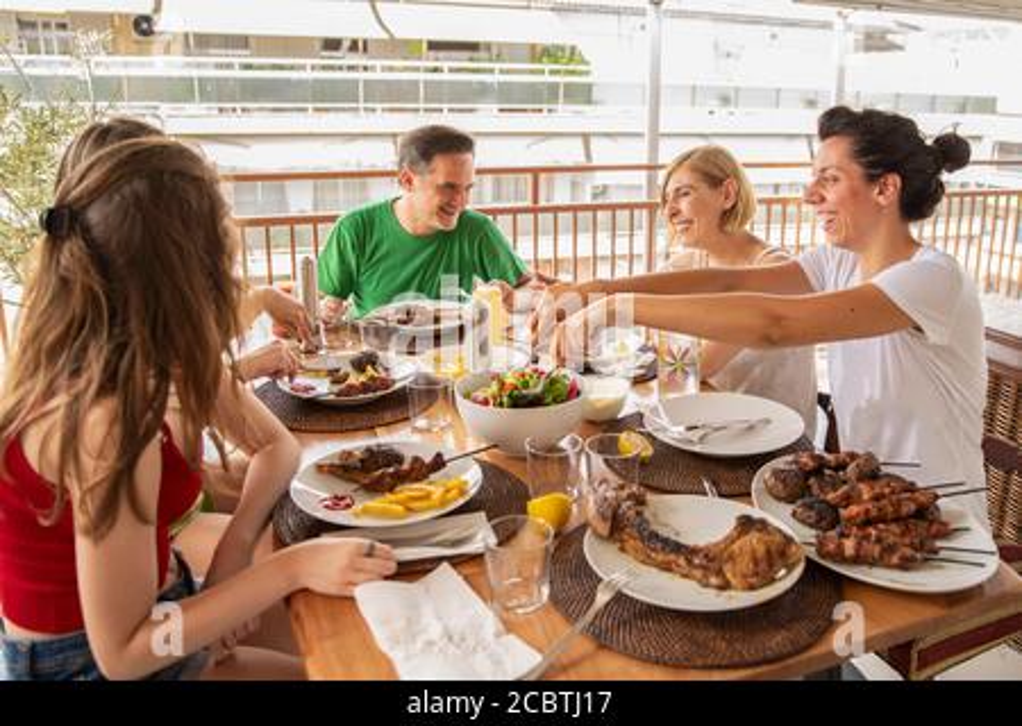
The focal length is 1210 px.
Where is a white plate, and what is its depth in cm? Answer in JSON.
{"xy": [889, 575], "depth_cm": 150.3}
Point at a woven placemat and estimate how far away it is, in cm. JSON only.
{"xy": [696, 629], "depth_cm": 141.9}
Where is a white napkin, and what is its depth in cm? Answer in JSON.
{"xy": [441, 629], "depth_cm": 142.0}
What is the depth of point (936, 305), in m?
2.029
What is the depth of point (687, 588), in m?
1.479
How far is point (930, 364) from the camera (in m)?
2.122
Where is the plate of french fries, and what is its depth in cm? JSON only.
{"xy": [391, 500], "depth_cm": 169.2}
